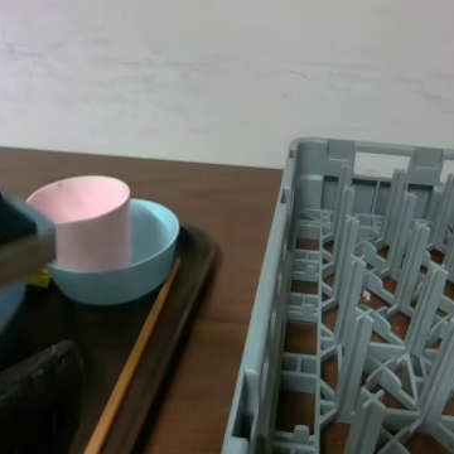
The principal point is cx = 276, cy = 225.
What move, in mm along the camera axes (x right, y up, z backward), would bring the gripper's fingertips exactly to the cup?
-165, 54, -254
